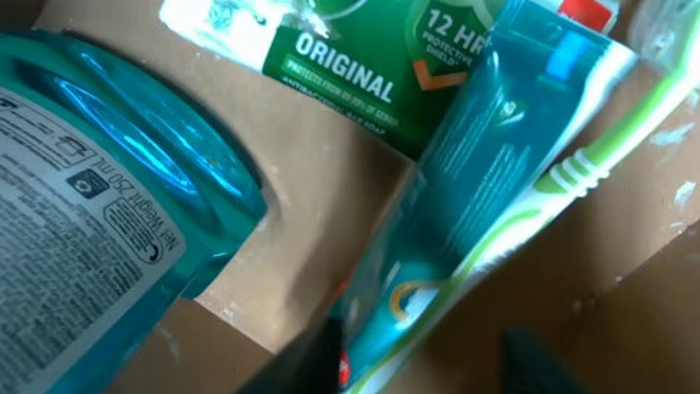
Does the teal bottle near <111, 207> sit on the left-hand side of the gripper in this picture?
Yes.

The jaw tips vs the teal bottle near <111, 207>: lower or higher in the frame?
Lower.

